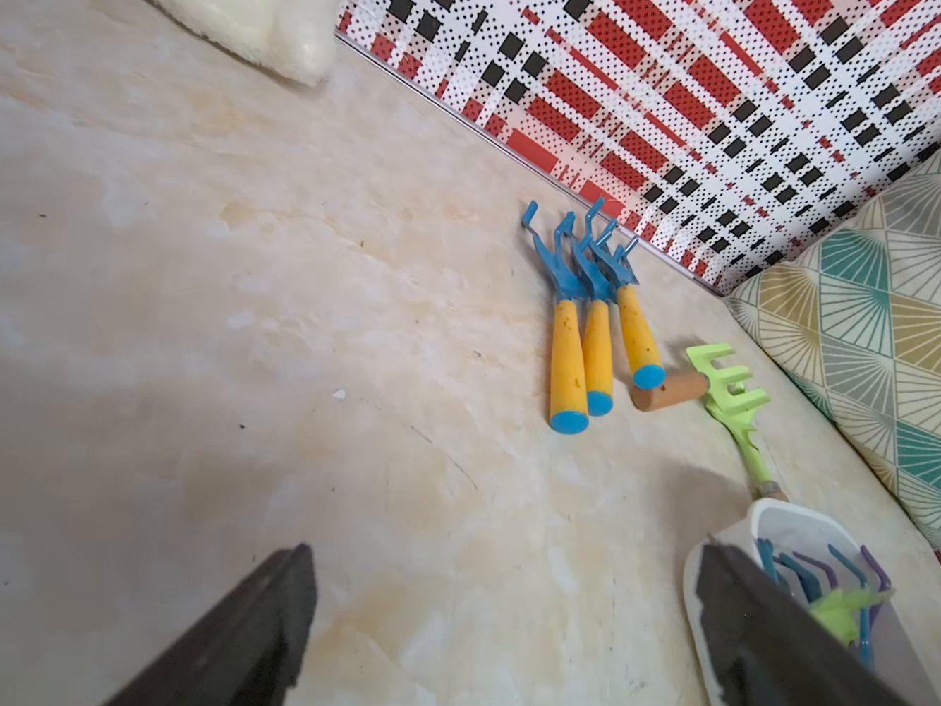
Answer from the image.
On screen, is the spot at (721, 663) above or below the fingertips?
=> Below
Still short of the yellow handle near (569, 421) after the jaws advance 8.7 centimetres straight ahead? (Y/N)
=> Y
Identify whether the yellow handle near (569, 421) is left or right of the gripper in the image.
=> Right
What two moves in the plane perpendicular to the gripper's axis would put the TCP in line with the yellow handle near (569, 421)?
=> 4.3 centimetres to the right / 11.6 centimetres down
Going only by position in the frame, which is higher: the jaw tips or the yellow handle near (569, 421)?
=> The yellow handle near (569, 421)
